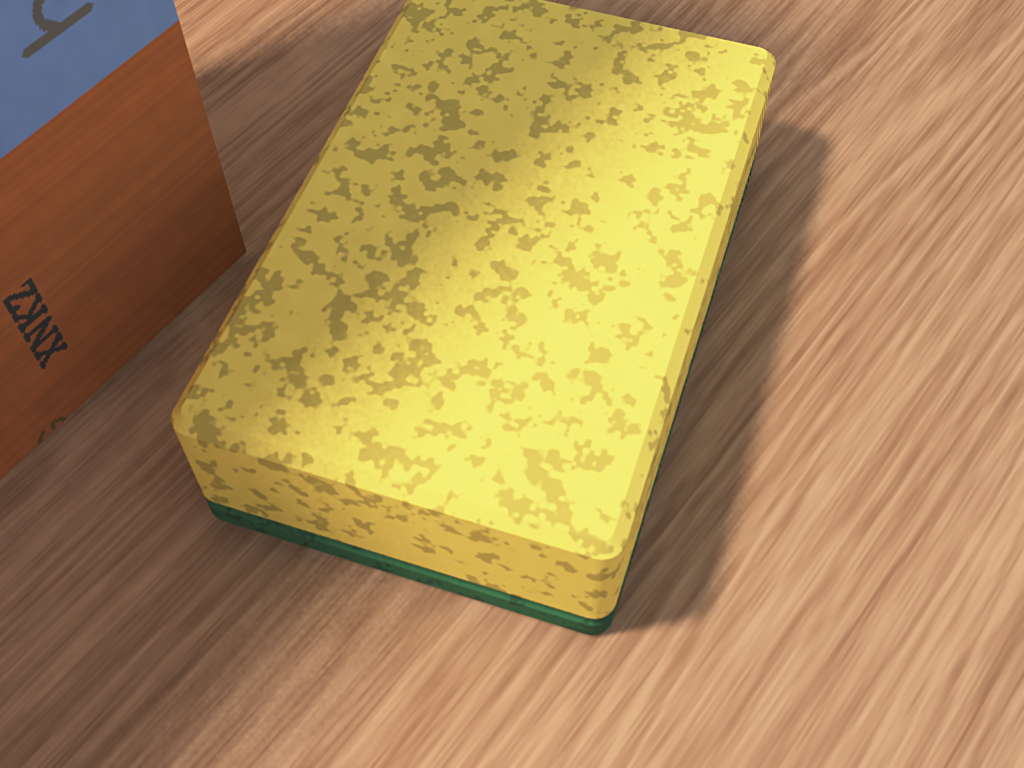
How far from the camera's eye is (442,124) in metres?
0.224

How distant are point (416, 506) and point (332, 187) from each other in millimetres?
64

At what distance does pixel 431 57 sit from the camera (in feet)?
0.768

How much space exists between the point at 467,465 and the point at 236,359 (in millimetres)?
42

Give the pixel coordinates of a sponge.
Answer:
(486, 304)

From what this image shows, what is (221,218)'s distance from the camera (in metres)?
0.236

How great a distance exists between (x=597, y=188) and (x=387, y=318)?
0.045 m

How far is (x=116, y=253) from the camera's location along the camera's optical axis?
0.216 meters

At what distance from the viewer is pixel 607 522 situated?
0.591 feet

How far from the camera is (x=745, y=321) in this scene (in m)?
0.240

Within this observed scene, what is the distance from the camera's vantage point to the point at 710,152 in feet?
0.722

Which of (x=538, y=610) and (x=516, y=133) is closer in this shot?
(x=538, y=610)

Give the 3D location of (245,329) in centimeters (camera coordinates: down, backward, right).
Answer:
(-0.9, -19.9, -4.3)

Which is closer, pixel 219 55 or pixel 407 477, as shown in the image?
pixel 407 477

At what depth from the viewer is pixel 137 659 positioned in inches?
7.98

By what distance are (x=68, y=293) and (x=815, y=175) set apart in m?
0.151

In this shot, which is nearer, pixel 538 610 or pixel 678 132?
pixel 538 610

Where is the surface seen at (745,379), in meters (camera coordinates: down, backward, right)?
(-0.001, -0.232, 0.044)
